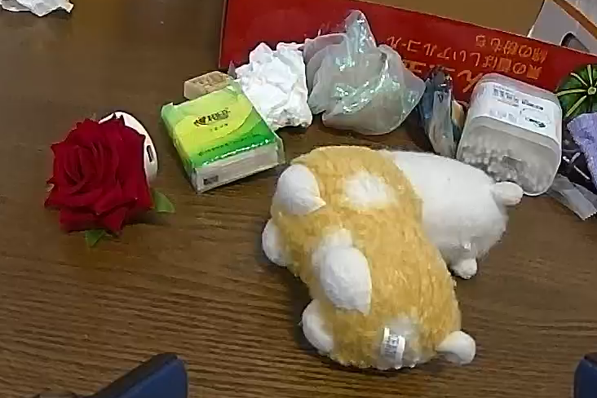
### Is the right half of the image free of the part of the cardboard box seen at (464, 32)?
no

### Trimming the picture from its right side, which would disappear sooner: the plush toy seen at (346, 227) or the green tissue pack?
the plush toy

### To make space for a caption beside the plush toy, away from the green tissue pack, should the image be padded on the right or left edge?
right

